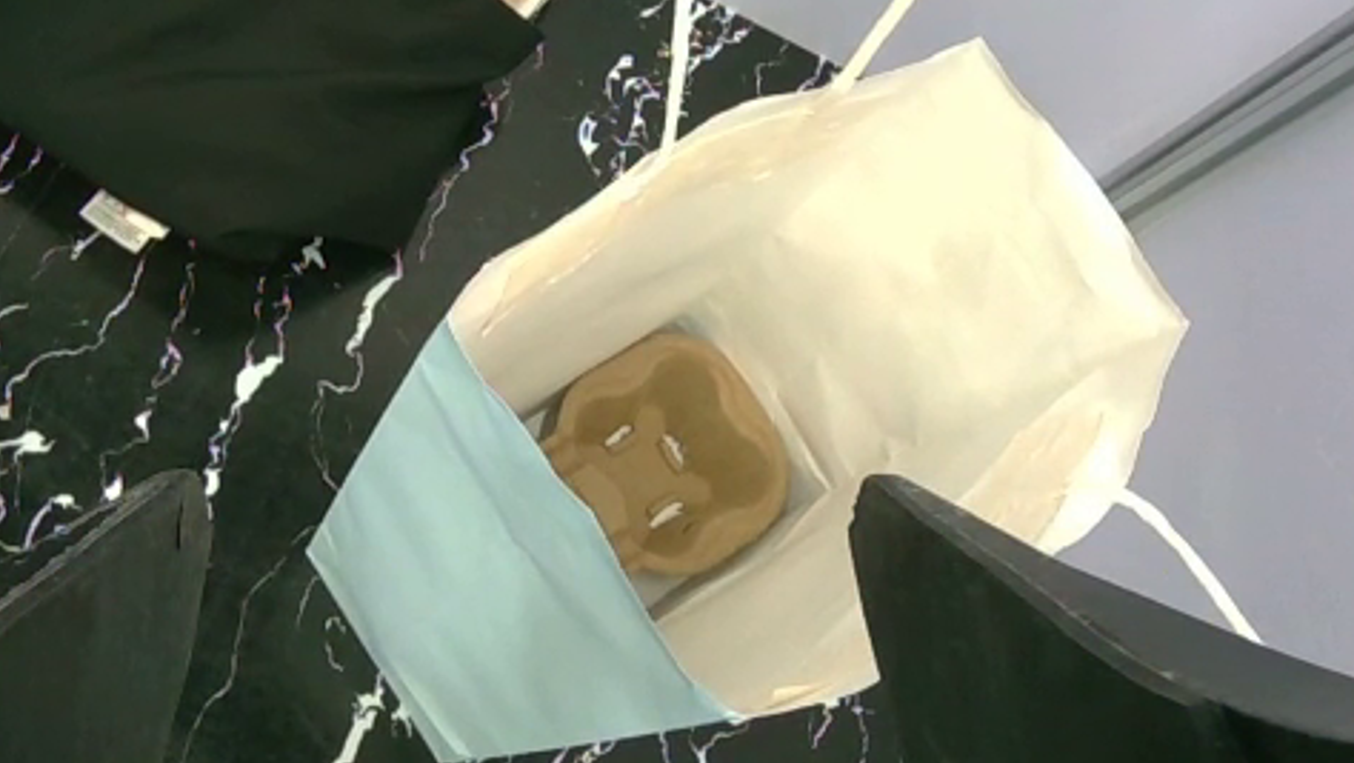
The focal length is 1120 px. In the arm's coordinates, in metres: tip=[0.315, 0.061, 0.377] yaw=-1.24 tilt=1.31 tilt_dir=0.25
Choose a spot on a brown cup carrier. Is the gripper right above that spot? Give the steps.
Brown cup carrier: pixel (664, 441)
Spot straight below the gripper: (282, 750)
Gap right in the image: about 0.170 m
Gap up in the image: about 0.148 m
Image right, in the arm's axes = (cos(yaw), sin(yaw)) = (cos(-1.24), sin(-1.24)) = (0.325, -0.946)
Image up, in the arm's axes = (-sin(yaw), cos(yaw)) = (0.946, 0.325)
Move = gap right * image right + gap up * image up = 0.170 * (0.325, -0.946) + 0.148 * (0.946, 0.325) = (0.195, -0.113) m
Goal = tip + move = (0.315, 0.061) + (0.195, -0.113) = (0.510, -0.052) m
Distance to move = sqrt(0.195^2 + (-0.113)^2) = 0.225 m
Lined up (within 0.02 m)? 0.225 >= 0.02, so no
